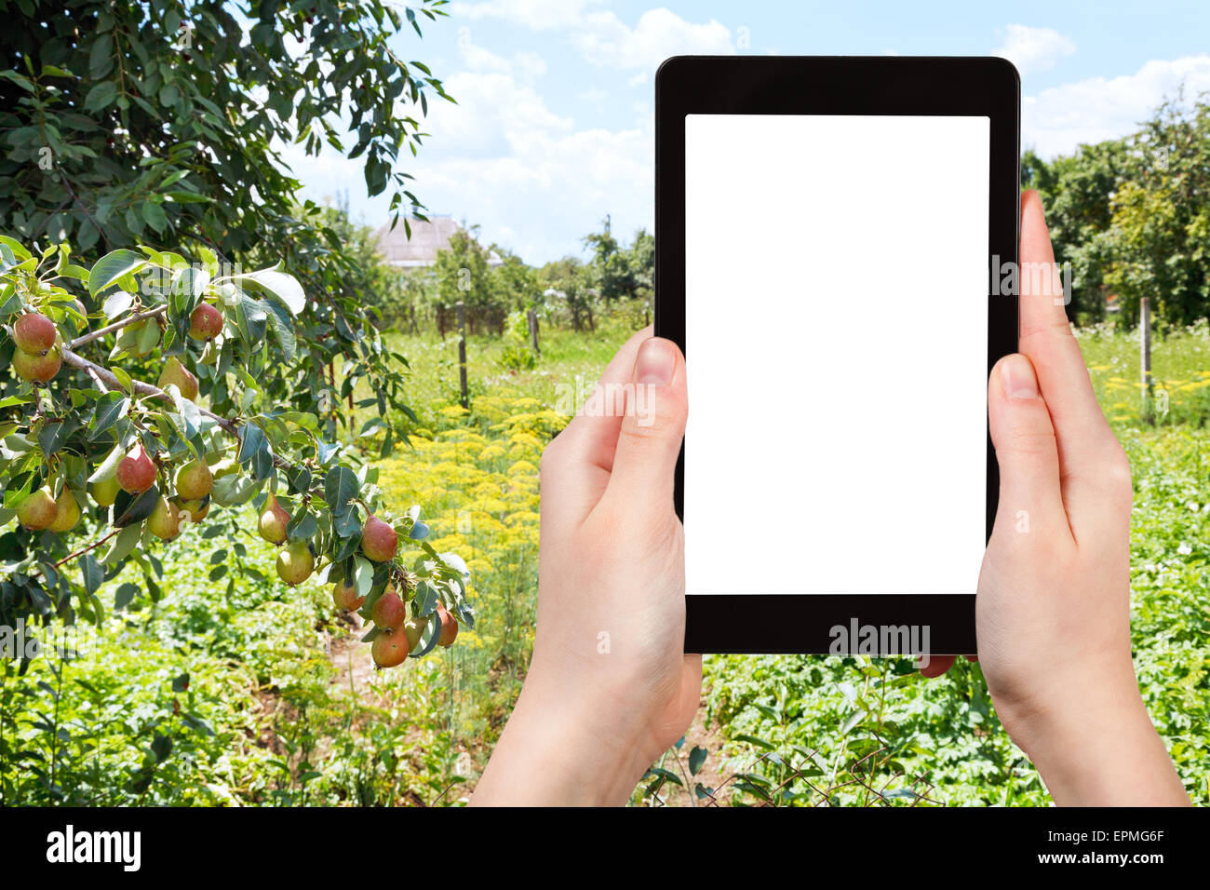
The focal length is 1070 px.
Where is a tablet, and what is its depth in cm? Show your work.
Pixel: (835, 342)
Edges: (835, 652), (840, 60)
Size in the image = √((840 − 835)² + (652 − 60)²) = 592 px
Physical size ≈ 20.0 cm
Distance from the camera = focal length × physical size ÷ size in the image = 1070 × 20.0 ÷ 592 = 36.1 cm
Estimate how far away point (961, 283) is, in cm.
36.2
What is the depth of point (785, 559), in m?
0.36
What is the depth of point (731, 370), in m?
0.36
